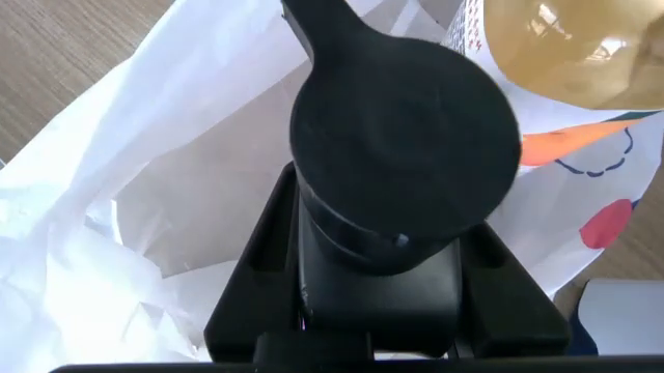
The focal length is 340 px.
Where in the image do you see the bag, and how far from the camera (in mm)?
(156, 207), 189 mm

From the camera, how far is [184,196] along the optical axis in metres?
0.193

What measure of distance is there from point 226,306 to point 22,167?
87 millimetres

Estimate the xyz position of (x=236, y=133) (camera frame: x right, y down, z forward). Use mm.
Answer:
(-56, -31, 204)

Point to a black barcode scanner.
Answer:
(399, 135)

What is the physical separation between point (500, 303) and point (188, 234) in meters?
0.163

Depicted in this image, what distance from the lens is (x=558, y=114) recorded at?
9.6 centimetres

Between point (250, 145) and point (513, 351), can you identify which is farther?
point (250, 145)

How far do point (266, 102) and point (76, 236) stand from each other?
12.0 centimetres

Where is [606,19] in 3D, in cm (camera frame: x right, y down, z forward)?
(6.2, -3.7, 7.5)

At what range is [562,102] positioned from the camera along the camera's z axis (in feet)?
0.299

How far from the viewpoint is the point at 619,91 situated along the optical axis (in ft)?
0.277

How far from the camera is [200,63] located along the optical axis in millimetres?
125

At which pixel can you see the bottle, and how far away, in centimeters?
(566, 47), 8.2 centimeters

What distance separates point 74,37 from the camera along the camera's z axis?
0.244m

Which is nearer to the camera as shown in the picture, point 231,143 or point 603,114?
point 603,114

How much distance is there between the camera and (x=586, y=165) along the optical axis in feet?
0.514

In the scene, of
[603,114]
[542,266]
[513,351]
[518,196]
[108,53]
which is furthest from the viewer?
[108,53]

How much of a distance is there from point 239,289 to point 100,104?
78mm

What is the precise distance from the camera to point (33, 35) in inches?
9.61
